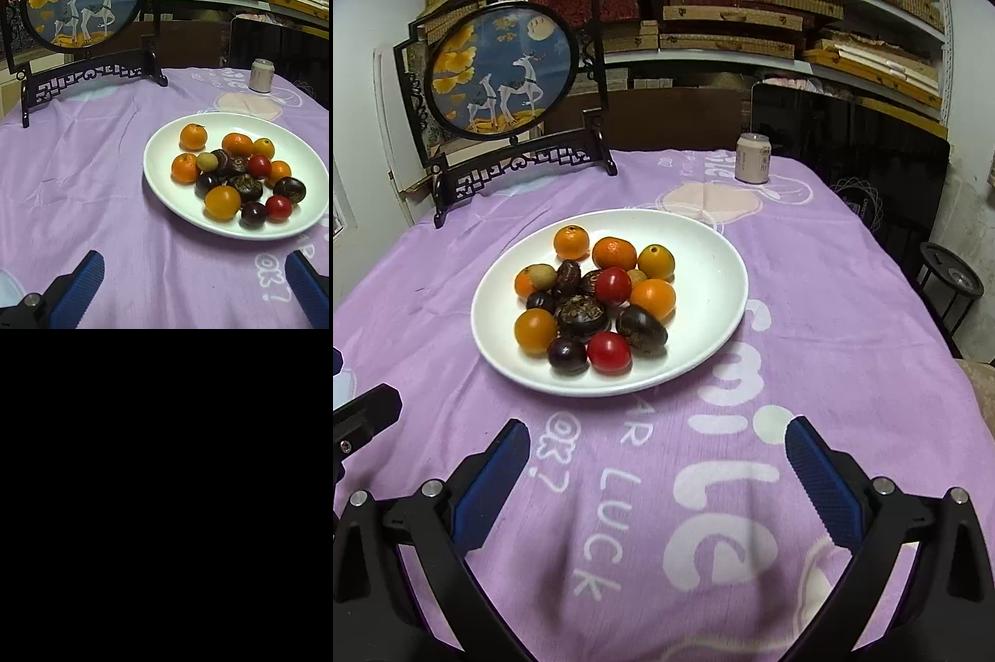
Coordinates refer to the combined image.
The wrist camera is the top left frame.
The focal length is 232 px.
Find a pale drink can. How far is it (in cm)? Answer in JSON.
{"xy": [262, 76], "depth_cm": 56.0}
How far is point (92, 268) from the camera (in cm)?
10.1
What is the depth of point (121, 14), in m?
0.438
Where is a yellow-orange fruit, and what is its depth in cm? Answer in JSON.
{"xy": [223, 202], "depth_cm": 23.9}
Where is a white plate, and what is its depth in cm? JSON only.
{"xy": [309, 159], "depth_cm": 32.6}
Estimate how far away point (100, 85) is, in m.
0.552
